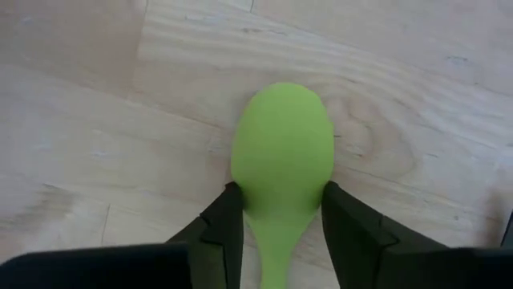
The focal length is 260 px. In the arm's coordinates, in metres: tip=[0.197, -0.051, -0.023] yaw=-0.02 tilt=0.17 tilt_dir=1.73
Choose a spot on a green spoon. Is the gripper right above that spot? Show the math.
Green spoon: pixel (282, 157)
Going straight down, the gripper lands at: (282, 192)
Error right in the image ~ -0.001 m
Error up in the image ~ 0.017 m
Image right, in the arm's axes = (cos(yaw), sin(yaw)) = (cos(-0.02), sin(-0.02)) = (1.000, -0.020)
Image up, in the arm's axes = (-sin(yaw), cos(yaw)) = (0.020, 1.000)
Move = error right * image right + error up * image up = -0.001 * (1.000, -0.020) + 0.017 * (0.020, 1.000) = (-0.001, 0.017) m
New position = tip + move = (0.197, -0.051) + (-0.001, 0.017) = (0.196, -0.034) m
Distance to move = sqrt((-0.001)**2 + 0.017**2) = 0.017 m
Lined up (within 0.02 m)? 0.017 < 0.02, so yes
